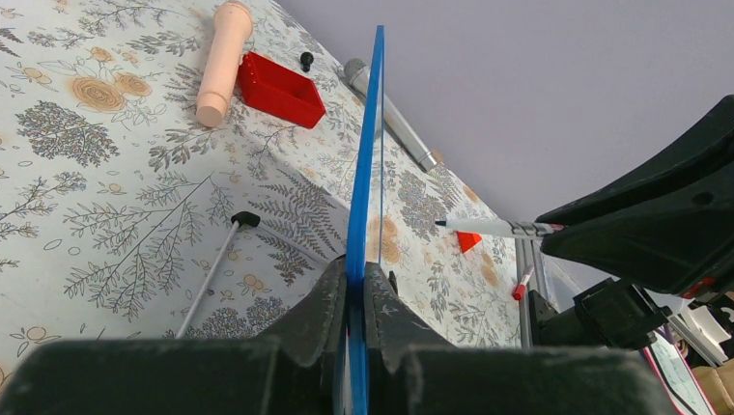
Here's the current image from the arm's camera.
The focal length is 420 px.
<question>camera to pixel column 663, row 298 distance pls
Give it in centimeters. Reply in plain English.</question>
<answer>In camera coordinates, pixel column 663, row 298 has a depth of 50.0cm.</answer>
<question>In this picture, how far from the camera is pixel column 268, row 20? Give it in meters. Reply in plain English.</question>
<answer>Pixel column 268, row 20 has a depth from the camera of 0.680m.</answer>
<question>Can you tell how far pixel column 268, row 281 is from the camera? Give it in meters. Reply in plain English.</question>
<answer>Measured from the camera, pixel column 268, row 281 is 0.333m away.</answer>
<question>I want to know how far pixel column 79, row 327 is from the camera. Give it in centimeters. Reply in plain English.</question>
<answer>The estimated depth of pixel column 79, row 327 from the camera is 22.2cm.</answer>
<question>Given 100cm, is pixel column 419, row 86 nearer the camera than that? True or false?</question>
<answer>true</answer>
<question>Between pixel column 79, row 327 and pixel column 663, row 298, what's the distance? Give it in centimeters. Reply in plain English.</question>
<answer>From pixel column 79, row 327 to pixel column 663, row 298 it is 59.0cm.</answer>
